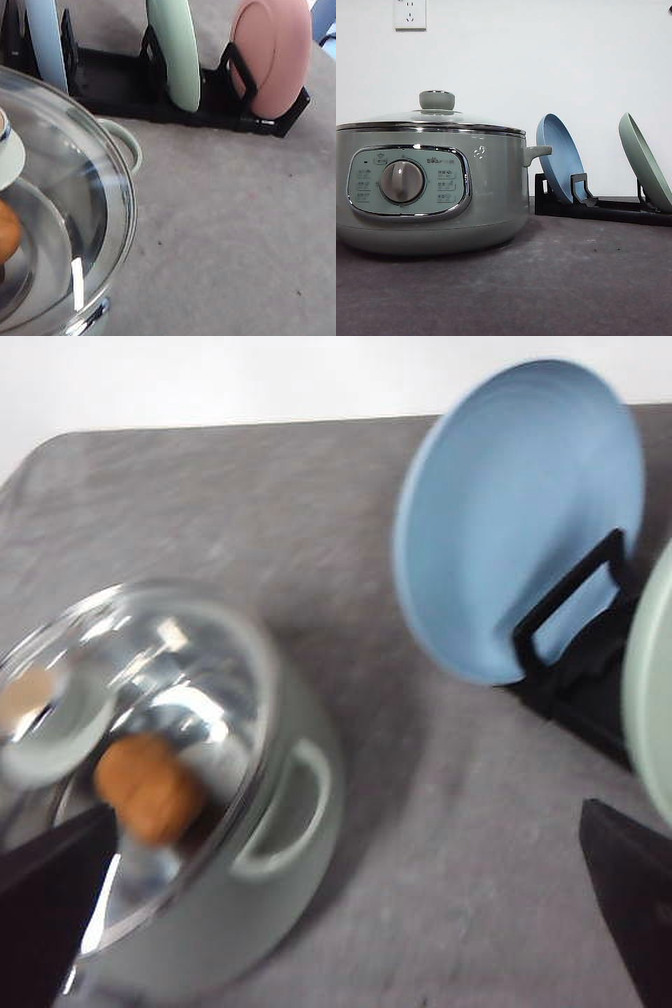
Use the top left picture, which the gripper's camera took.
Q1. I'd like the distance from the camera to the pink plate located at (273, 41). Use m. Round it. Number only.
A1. 0.65

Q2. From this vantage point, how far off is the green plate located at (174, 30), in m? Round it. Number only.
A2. 0.58

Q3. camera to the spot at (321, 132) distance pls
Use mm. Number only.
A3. 813

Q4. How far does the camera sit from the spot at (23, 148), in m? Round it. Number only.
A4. 0.33

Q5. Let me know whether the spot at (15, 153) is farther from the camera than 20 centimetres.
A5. Yes.

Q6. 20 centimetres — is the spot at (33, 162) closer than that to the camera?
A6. No.

